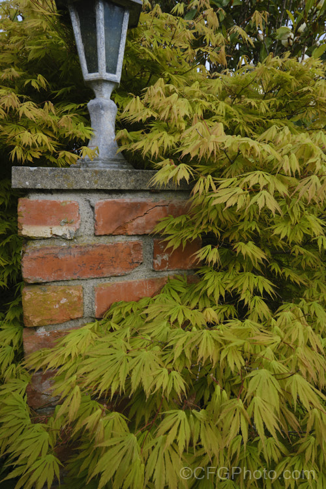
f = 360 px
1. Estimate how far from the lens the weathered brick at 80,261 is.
Approx. 66.0cm.
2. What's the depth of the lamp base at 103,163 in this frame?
Approx. 69.9cm.
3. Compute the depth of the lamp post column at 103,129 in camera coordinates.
Approx. 73.9cm.
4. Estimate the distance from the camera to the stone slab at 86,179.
Approx. 65.4cm.
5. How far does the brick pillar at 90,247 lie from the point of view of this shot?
Approx. 66.6cm.
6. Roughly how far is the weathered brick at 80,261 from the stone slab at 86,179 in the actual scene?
Approx. 14.8cm.
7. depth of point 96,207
Approx. 66.8cm.
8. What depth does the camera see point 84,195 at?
Approx. 66.4cm.
